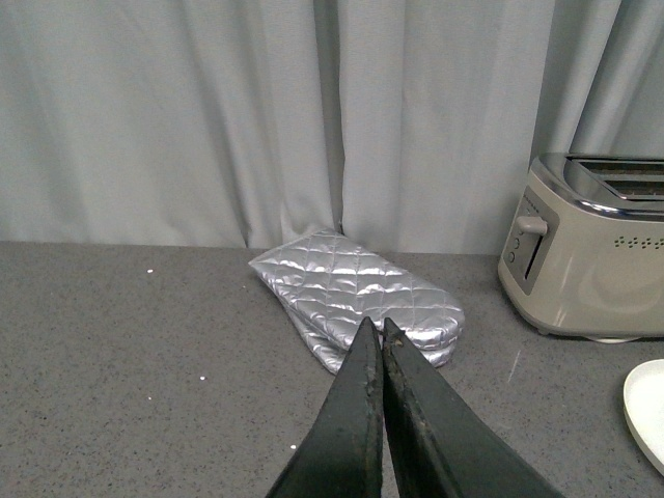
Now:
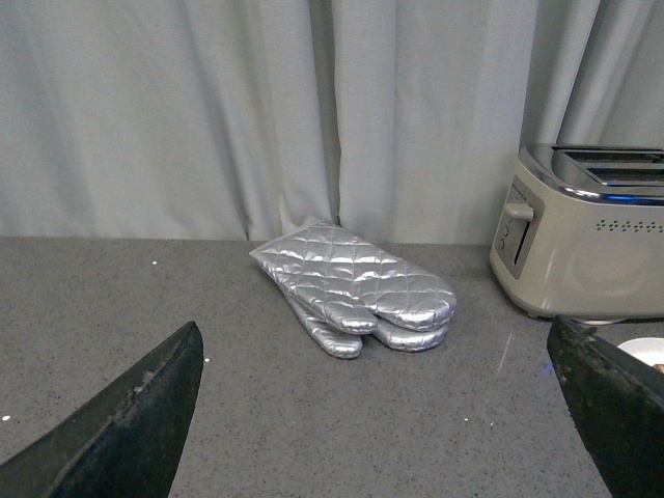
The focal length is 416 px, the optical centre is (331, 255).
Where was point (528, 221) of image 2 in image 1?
[541, 235]
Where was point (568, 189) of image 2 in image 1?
[584, 203]
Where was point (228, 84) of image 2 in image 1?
[228, 86]
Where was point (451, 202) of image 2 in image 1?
[459, 211]
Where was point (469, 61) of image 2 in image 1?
[480, 65]
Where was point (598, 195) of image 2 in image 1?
[616, 210]
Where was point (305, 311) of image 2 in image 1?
[306, 326]
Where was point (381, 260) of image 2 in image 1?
[385, 272]
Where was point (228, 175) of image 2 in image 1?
[227, 181]
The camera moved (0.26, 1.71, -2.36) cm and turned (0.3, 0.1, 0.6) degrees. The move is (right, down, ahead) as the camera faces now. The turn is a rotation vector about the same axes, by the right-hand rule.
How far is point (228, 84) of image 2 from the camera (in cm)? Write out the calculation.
In image 1: (228, 86)
Lens distortion: small
Corrected for the turn = (228, 86) rotated by (-0.3, -0.1, -0.6) degrees = (226, 90)
Shift in y = 90 − 84 = 6 px, too small to triangulate
Depth by eye ≈ 56.6 cm
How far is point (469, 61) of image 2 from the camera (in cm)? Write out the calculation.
In image 1: (480, 65)
Lens distortion: small
Corrected for the turn = (480, 65) rotated by (-0.3, -0.1, -0.6) degrees = (477, 66)
Shift in x = 477 − 469 = 8 px, too small to triangulate
Depth by eye ≈ 54.0 cm
